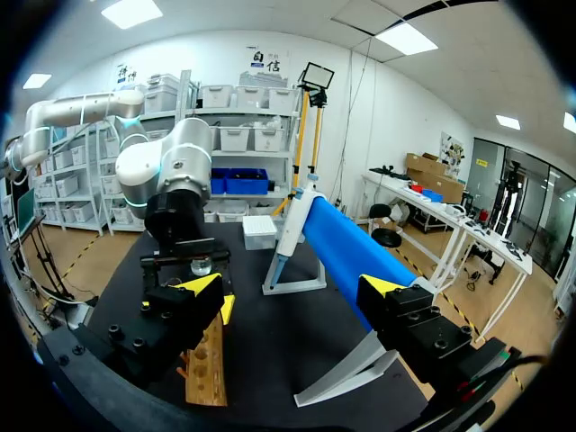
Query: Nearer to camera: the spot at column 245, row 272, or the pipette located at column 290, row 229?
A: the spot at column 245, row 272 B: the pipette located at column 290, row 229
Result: B: the pipette located at column 290, row 229
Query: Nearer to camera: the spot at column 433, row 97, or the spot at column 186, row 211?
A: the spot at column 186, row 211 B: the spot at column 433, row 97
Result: A: the spot at column 186, row 211
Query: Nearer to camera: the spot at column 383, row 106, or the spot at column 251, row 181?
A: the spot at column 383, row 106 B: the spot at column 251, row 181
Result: B: the spot at column 251, row 181
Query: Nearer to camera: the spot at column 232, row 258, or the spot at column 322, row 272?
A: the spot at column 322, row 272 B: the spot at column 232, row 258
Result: A: the spot at column 322, row 272
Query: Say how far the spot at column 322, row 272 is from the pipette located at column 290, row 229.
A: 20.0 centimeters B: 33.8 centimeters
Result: A: 20.0 centimeters
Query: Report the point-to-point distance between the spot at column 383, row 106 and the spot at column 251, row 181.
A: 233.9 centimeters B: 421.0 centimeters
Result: A: 233.9 centimeters
